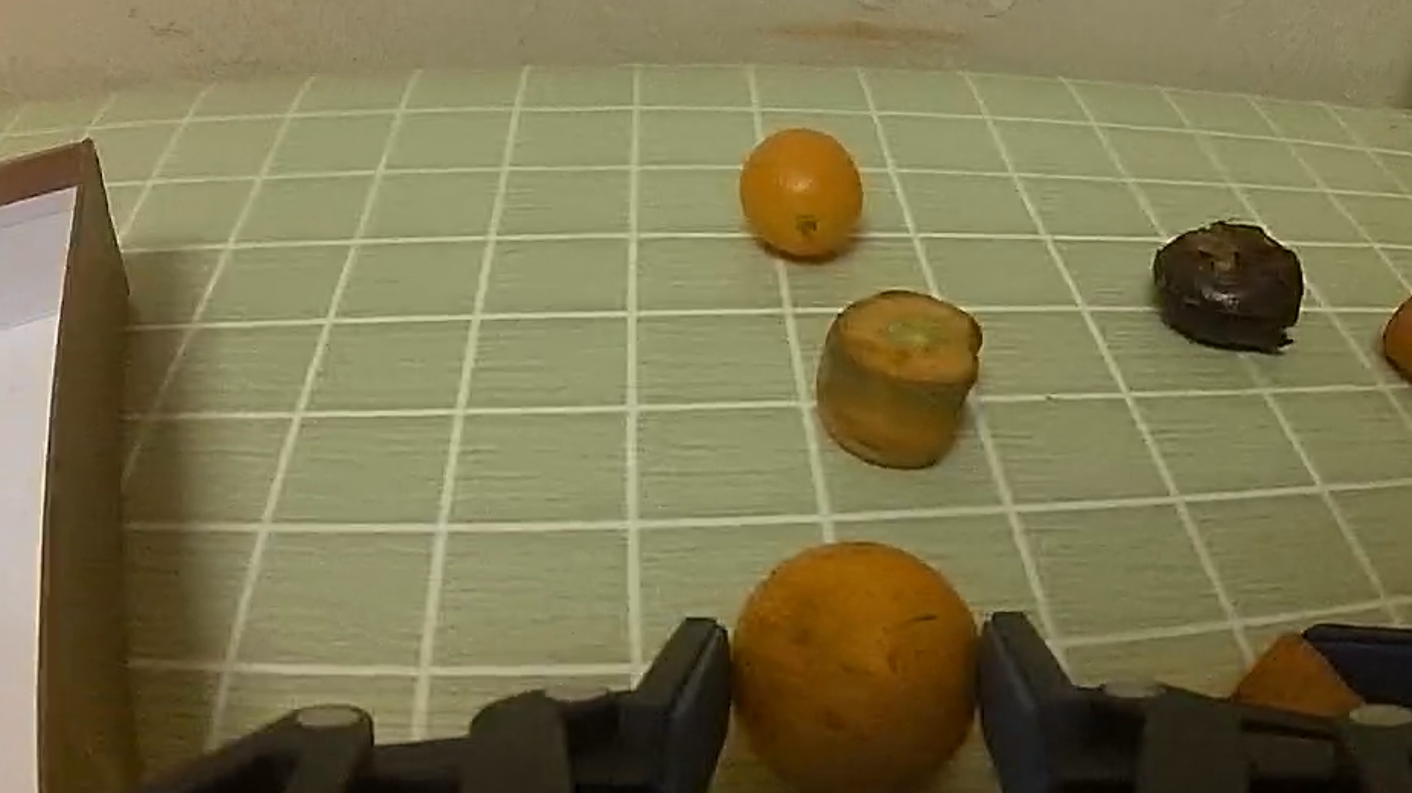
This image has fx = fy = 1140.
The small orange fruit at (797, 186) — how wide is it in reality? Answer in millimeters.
31 mm

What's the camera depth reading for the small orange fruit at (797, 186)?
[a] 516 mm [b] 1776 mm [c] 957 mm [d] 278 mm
[d]

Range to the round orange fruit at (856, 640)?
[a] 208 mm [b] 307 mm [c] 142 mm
[c]

